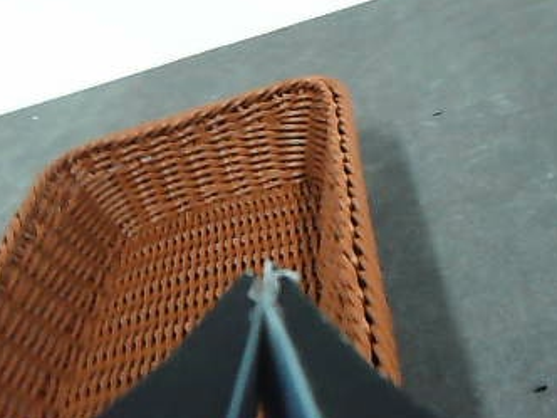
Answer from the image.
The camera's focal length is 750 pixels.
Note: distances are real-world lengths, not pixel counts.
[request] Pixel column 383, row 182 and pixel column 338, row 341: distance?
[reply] Around 34.9 cm, point to point.
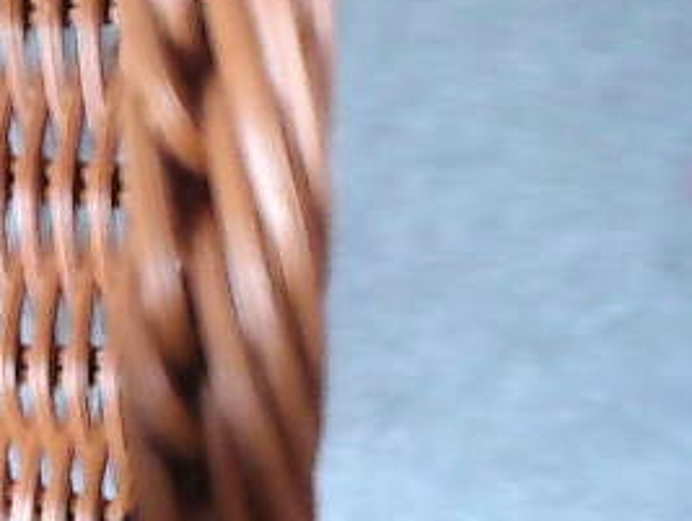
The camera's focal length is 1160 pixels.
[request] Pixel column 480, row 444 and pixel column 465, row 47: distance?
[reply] Around 10.2 cm, point to point.
